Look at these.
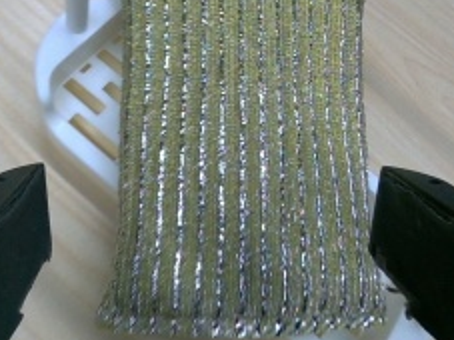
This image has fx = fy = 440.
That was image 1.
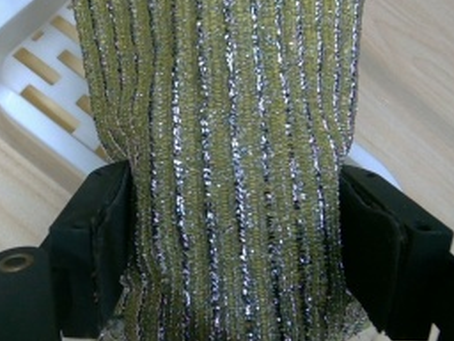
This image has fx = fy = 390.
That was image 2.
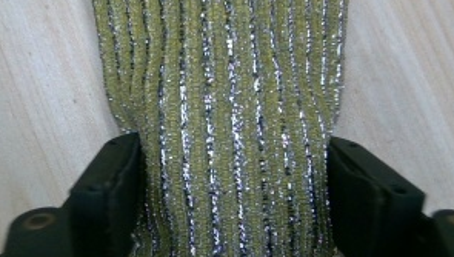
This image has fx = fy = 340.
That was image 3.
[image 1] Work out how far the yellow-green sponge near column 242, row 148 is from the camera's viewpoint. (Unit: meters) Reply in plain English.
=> About 0.144m.
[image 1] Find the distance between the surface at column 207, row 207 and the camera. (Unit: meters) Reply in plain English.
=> It's 0.138m away.
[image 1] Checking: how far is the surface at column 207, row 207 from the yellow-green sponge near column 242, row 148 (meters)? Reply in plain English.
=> 0.023m
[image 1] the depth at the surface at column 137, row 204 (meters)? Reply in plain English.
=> The surface at column 137, row 204 sits about 0.137m away.
